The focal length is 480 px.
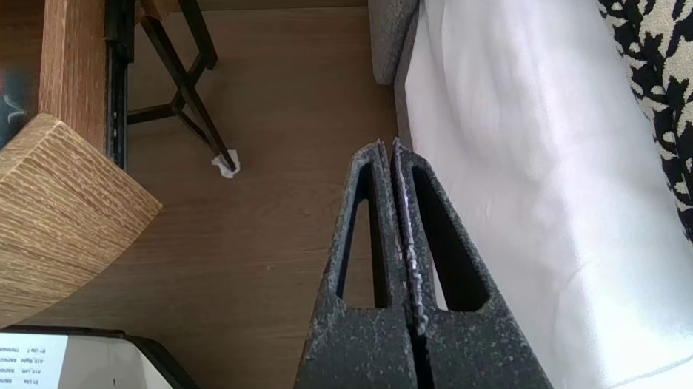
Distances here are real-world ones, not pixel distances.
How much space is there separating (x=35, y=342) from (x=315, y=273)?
41.1 centimetres

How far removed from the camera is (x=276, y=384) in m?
0.75

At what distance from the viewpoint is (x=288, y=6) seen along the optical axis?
1039 millimetres

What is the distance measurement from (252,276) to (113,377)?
32.1cm

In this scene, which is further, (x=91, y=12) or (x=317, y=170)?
(x=317, y=170)

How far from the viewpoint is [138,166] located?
0.85 meters

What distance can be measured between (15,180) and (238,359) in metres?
0.65

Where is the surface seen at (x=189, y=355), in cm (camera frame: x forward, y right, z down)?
(75.4, -24.7, 25.2)

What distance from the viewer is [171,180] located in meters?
0.85

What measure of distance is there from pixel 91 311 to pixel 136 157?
27.4 centimetres

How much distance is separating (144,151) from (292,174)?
0.905ft

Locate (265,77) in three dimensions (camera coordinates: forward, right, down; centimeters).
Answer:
(95.1, -16.4, -23.7)

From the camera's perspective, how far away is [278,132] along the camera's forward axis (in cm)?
89.5

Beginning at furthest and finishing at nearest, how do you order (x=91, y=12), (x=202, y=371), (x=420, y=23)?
1. (x=202, y=371)
2. (x=420, y=23)
3. (x=91, y=12)

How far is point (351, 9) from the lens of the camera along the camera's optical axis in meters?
1.06

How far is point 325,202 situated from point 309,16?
0.45 meters

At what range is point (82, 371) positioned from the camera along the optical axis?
0.49 m

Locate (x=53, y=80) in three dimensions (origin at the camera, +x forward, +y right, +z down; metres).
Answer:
(0.228, -0.144, -0.056)

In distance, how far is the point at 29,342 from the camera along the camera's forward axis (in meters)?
0.50

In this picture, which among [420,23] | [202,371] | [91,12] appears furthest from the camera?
[202,371]

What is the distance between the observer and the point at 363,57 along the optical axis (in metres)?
0.99

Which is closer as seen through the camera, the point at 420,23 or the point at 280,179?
the point at 420,23

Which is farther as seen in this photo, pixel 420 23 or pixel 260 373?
pixel 260 373
